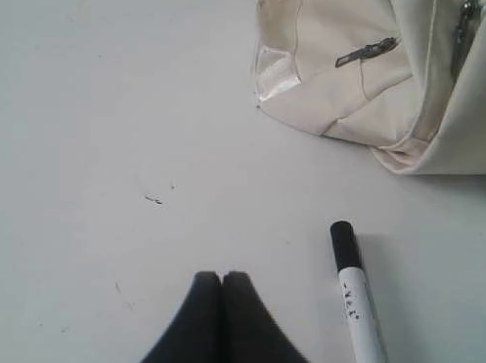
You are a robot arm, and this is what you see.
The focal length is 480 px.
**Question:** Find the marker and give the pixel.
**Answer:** x=362, y=333

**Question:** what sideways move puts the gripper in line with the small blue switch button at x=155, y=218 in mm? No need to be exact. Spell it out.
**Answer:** not in frame

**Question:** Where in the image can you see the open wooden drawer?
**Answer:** no open wooden drawer in this image

